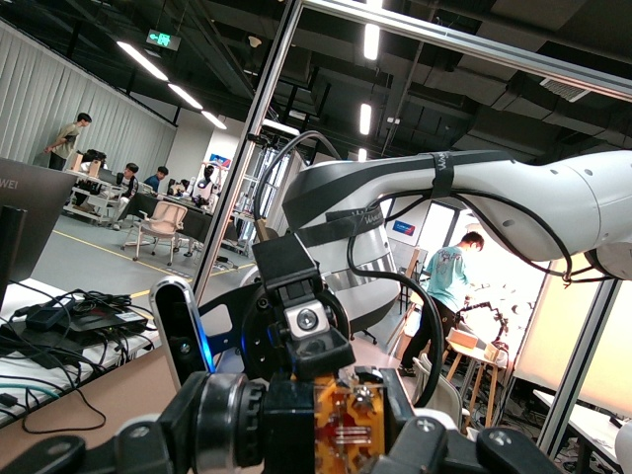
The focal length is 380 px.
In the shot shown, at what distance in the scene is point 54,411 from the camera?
726 mm

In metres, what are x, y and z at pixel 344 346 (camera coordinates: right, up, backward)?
(0.011, -0.044, -0.162)

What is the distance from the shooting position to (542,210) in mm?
401

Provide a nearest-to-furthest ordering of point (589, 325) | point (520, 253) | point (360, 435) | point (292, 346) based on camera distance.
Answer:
point (360, 435) < point (292, 346) < point (520, 253) < point (589, 325)

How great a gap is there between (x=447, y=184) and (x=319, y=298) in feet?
0.824

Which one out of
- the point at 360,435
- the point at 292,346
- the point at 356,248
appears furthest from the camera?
the point at 356,248

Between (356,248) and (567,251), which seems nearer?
(356,248)

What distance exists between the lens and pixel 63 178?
3.402 feet

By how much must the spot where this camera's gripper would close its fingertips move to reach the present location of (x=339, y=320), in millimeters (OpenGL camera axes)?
(21, 21, -35)

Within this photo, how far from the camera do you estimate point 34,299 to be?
1.139 m

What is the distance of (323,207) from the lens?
38.5 cm

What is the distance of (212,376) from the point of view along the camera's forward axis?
150 millimetres

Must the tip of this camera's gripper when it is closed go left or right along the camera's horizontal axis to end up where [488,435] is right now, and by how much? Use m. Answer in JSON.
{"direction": "right", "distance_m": 0.056}

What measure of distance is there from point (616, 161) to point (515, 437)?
44.8 centimetres

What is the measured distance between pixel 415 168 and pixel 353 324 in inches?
6.81

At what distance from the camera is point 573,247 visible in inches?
16.33

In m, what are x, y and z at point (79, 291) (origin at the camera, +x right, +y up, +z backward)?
(-0.721, -0.151, -1.142)

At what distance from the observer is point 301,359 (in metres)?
0.167

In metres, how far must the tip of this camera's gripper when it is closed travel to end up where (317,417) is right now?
0.036

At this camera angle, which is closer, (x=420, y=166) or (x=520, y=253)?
(x=420, y=166)

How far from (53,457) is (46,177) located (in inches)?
42.41

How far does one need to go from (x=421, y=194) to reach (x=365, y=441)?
322 millimetres

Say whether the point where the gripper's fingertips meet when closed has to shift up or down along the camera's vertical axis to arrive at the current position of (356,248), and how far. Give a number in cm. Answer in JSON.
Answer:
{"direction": "up", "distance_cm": 5.5}

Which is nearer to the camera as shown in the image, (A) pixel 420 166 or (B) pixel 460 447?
(B) pixel 460 447

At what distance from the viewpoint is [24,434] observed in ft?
2.126

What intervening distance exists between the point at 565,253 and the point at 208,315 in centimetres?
37.4

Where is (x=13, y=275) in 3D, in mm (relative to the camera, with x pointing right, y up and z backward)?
(-795, -87, -985)
